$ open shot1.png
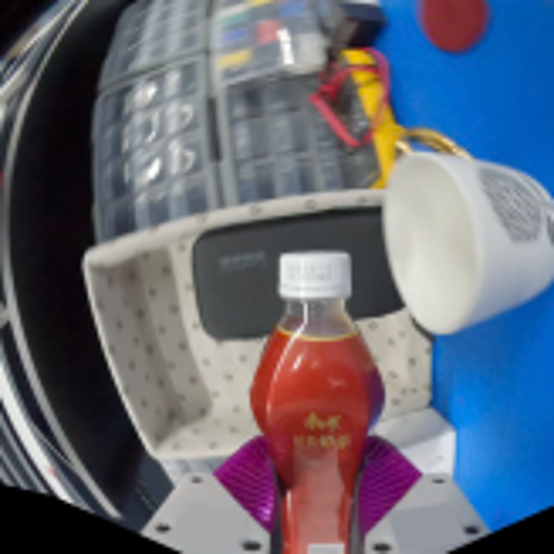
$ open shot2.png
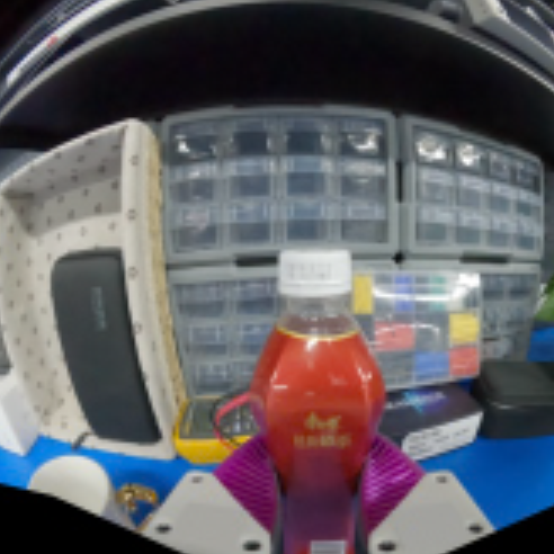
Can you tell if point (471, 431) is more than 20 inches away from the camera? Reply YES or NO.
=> NO
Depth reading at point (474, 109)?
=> 13.5 inches
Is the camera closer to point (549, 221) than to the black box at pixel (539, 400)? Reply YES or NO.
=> NO
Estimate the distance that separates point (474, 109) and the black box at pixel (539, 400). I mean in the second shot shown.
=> 17.6 inches
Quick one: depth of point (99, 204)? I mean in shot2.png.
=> 11.9 inches
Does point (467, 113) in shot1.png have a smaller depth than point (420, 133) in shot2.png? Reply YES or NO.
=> YES
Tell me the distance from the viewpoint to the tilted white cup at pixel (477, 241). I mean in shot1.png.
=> 3.6 inches
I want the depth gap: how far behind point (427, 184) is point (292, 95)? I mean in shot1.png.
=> 8.9 inches
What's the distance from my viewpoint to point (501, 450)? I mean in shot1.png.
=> 6.3 inches
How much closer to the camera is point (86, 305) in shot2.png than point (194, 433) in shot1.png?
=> 3.0 inches
